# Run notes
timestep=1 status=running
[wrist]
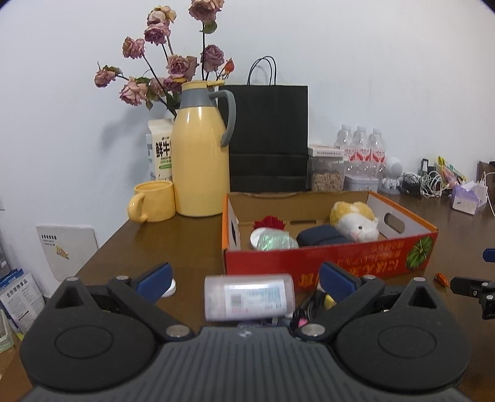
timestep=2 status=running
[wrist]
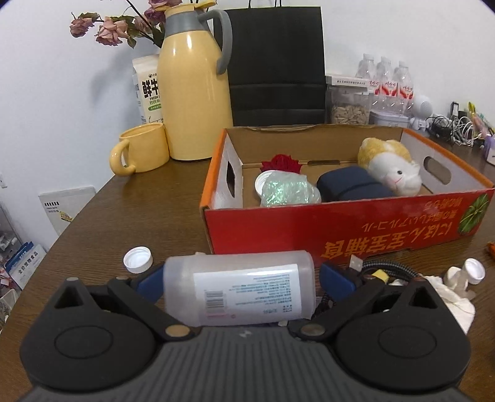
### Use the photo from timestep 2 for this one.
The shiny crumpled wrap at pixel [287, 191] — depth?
The camera is 19.8 cm from the shiny crumpled wrap at pixel [287, 191].

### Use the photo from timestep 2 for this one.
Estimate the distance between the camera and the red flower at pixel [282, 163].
Around 30.4 cm.

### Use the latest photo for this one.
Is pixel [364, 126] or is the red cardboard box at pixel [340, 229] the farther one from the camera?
Pixel [364, 126] is deeper.

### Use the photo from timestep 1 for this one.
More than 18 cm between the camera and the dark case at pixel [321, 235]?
yes

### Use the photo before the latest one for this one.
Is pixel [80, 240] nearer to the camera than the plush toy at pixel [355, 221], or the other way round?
The plush toy at pixel [355, 221] is in front.

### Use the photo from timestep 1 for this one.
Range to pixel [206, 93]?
I'd say 46.8 cm.

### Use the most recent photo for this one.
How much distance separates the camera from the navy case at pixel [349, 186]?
23.9 cm or so.

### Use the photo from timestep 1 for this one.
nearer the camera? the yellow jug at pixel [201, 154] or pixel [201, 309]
Pixel [201, 309] is closer.

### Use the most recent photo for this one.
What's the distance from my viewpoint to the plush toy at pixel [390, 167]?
Roughly 25.5 cm from the viewpoint.

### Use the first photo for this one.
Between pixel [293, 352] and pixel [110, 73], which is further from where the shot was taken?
Pixel [110, 73].

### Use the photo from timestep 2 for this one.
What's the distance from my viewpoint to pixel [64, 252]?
About 23.0 cm from the camera.

